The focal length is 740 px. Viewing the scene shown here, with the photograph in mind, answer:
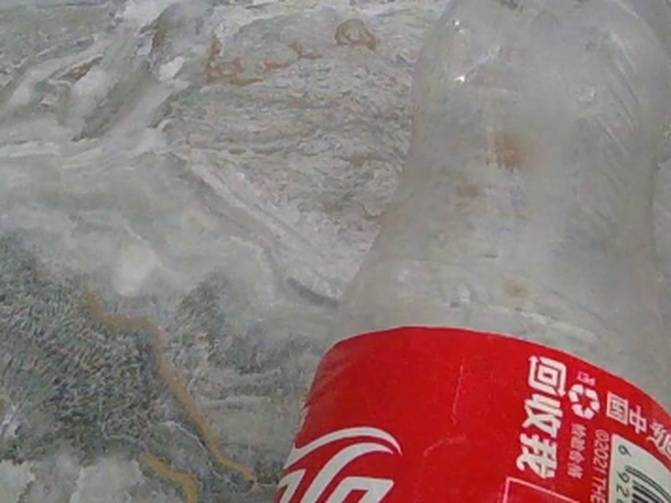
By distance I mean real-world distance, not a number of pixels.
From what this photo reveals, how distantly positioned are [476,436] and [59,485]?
3.94 inches

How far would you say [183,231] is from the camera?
194mm

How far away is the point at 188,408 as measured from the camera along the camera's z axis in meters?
0.167

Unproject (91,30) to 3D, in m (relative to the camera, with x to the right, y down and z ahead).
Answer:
(-0.082, -0.074, 0.239)

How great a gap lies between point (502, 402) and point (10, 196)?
0.154m

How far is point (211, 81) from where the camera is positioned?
0.226 meters

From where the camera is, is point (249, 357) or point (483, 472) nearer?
point (483, 472)

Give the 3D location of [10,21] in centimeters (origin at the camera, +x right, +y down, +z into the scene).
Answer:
(-11.0, -7.8, 24.1)

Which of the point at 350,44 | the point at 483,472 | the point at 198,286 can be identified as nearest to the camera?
the point at 483,472

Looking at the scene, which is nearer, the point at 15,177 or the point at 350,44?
the point at 15,177

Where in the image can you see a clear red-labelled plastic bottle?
[514,218]

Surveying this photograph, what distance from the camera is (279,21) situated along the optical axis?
0.800 feet

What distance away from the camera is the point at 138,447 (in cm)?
16.1

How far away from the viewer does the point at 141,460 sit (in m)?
0.160

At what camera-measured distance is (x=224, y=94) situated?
22.3cm

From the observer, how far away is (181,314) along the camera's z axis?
18.0 cm

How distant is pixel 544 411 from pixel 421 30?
0.172 metres

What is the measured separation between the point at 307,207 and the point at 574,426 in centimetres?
11.4
